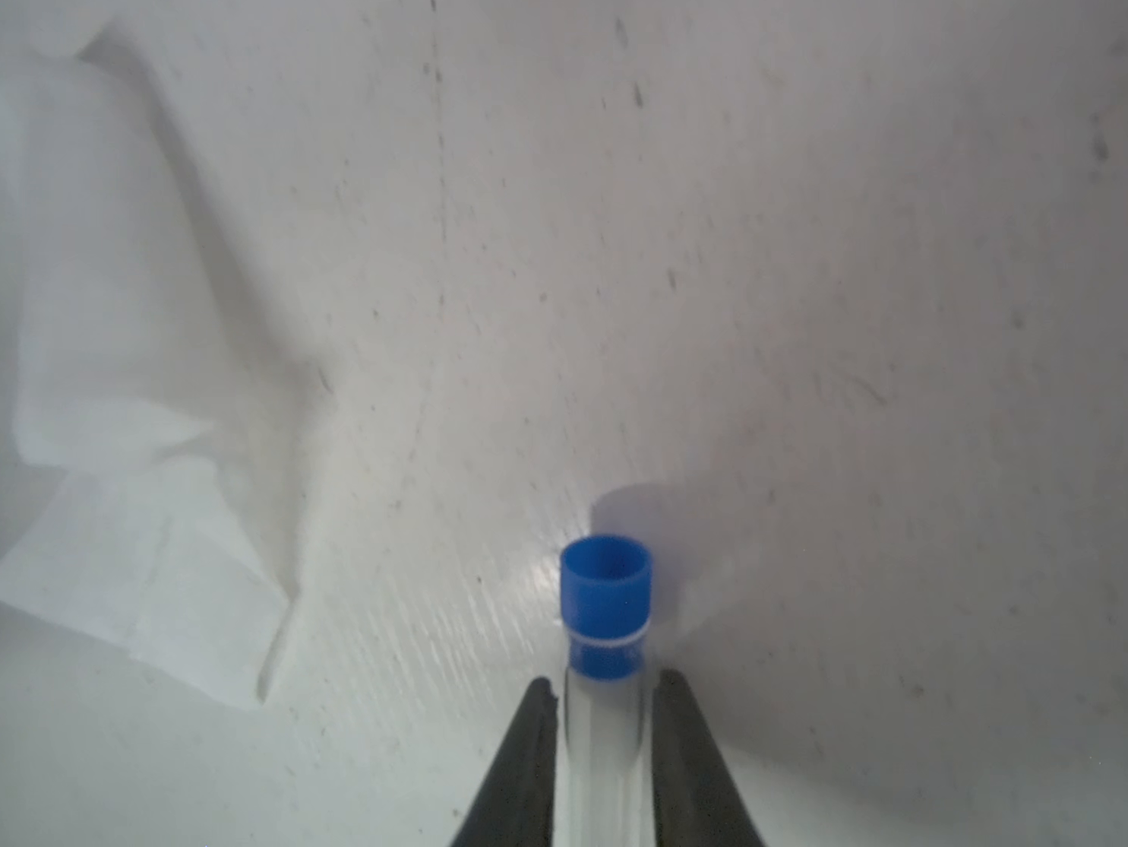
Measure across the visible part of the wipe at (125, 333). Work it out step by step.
True size: about 12.9 cm
Opposite edges: (114, 77), (141, 660)
Apparent size = sqrt((141 - 114)^2 + (660 - 77)^2) = 584 px
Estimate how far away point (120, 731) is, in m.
0.154
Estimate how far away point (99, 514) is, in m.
0.125
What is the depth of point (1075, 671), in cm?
7.2
